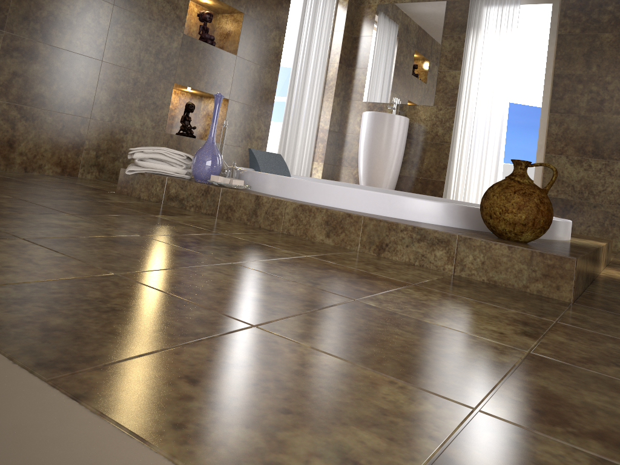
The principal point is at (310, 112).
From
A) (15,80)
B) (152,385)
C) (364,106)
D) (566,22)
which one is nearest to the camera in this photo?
(152,385)

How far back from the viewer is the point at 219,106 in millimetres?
2386

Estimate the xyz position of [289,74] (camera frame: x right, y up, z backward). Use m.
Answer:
(-0.22, 0.41, -5.76)

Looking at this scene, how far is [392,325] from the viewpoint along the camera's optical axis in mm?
923

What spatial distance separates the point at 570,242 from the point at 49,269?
2.00 metres

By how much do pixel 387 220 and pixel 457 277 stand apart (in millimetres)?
303

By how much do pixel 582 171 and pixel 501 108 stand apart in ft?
2.77

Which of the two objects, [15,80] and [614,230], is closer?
[15,80]

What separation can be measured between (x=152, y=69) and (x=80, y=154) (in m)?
0.74

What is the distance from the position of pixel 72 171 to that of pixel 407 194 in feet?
7.11

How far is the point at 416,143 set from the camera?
515 centimetres

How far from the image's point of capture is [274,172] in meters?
3.29

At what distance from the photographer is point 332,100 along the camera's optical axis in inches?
217

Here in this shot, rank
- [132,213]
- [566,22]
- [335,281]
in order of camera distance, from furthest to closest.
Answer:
1. [566,22]
2. [132,213]
3. [335,281]

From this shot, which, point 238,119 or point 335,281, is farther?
point 238,119

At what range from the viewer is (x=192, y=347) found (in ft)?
2.19

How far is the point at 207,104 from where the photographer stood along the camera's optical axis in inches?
168

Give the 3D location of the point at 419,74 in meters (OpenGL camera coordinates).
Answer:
(1.10, 0.38, -5.26)

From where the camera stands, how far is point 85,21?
308cm

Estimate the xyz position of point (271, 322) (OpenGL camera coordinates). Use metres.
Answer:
(-0.06, -0.34, -0.83)

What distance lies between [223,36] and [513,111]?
17.2 meters

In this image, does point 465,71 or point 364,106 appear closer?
point 465,71

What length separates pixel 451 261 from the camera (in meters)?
1.64
